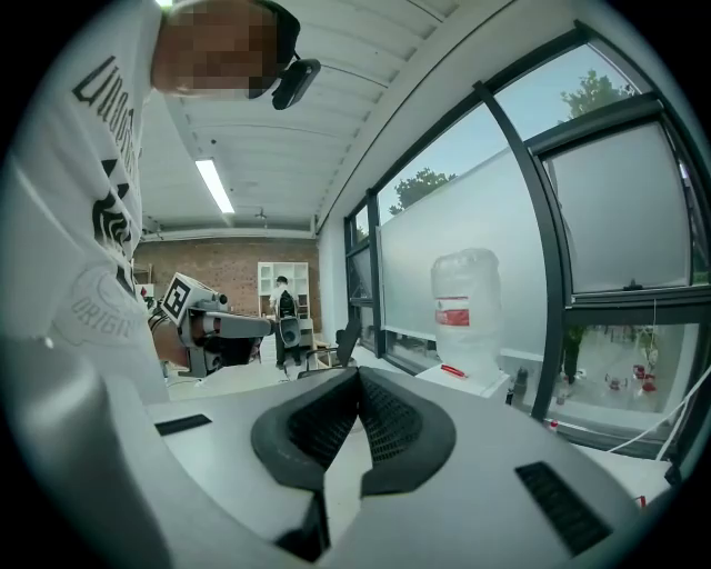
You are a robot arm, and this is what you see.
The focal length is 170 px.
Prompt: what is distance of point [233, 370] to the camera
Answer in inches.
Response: 88.7 inches

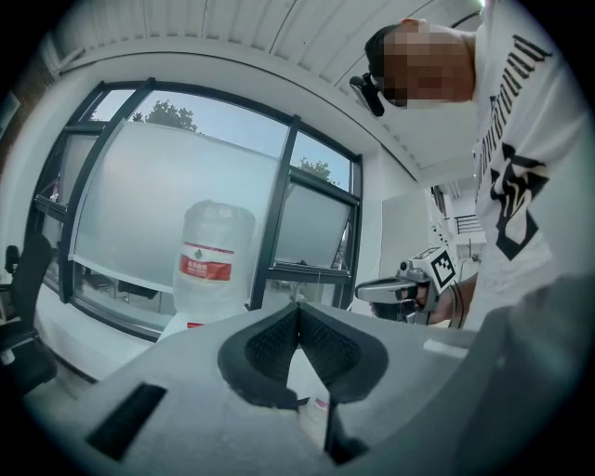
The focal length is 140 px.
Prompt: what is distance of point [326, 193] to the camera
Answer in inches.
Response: 52.5 inches

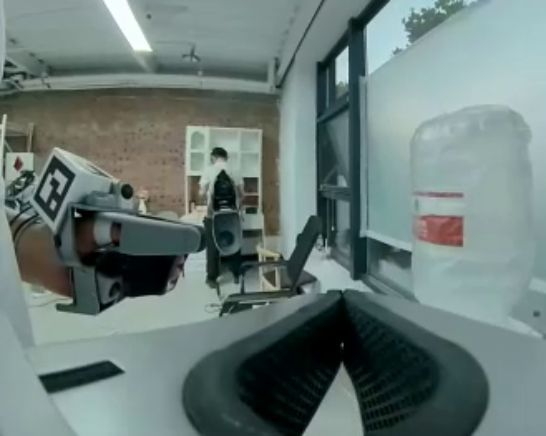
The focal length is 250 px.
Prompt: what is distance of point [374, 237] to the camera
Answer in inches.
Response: 69.7 inches

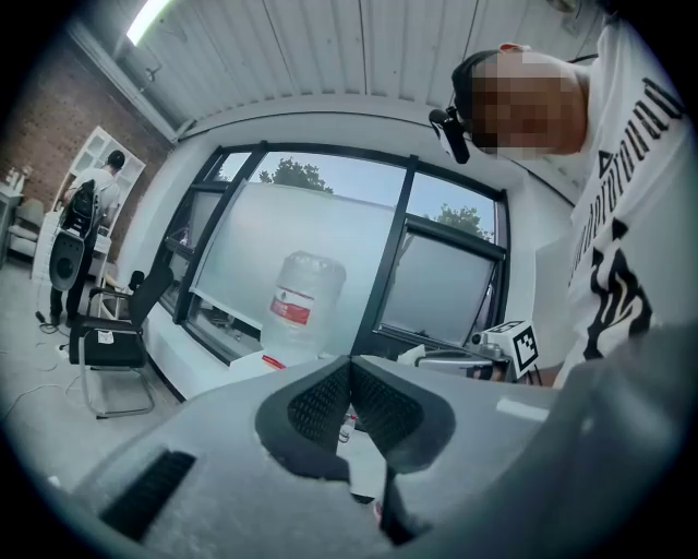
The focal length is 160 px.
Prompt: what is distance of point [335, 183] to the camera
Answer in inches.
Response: 53.4 inches

